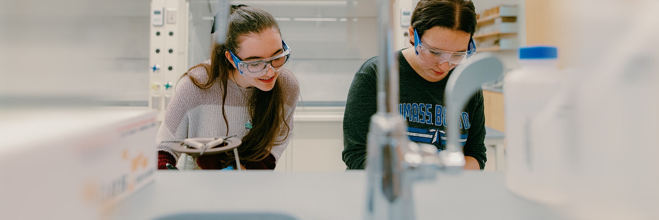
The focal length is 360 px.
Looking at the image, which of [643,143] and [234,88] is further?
[234,88]

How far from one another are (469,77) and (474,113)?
0.92m

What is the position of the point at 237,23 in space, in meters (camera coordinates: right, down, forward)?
(-0.35, -0.33, 1.39)

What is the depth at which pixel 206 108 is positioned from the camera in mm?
1475

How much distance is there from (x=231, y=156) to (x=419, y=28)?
0.79 m

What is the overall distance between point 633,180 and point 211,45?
150cm

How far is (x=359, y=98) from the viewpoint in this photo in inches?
47.1

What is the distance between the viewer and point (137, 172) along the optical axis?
616mm

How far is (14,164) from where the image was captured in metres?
0.32

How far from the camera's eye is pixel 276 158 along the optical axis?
1.59 metres

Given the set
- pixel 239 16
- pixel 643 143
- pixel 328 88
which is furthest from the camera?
pixel 328 88

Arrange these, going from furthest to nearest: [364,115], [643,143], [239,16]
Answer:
[239,16] > [364,115] > [643,143]

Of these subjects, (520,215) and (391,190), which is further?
(520,215)

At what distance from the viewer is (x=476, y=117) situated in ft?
4.19

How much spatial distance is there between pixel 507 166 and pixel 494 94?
146 centimetres

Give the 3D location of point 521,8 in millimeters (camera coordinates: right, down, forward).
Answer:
(1357, -714, 2570)

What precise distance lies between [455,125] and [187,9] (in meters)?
2.71

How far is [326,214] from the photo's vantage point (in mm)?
577

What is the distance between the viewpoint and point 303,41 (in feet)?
10.0

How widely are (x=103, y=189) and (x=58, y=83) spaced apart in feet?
0.54

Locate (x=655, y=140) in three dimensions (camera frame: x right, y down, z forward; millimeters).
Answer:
(348, 33, 389)

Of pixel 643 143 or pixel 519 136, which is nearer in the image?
pixel 643 143

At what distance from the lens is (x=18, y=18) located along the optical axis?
339 millimetres
